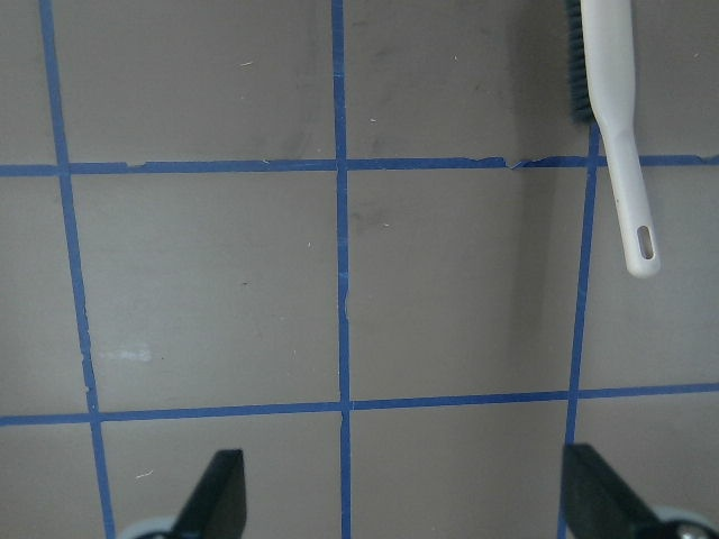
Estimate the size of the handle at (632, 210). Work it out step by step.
Actual span ≈ 12.1 cm
Edges: (619, 132), (645, 277)
Span in pixels = sqrt((645 - 619)^2 + (277 - 132)^2) = 147 px
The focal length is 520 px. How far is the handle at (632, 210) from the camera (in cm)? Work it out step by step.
Depth = focal length * actual span / span in pixels = 520 * 12.1 / 147 = 42.8 cm
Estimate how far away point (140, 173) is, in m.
0.462
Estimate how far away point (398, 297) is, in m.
0.506
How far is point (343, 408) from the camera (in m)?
0.527
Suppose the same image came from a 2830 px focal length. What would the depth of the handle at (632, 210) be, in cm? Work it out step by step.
Depth = focal length * actual span / span in pixels = 2830 * 12.1 / 147 = 232.9 cm
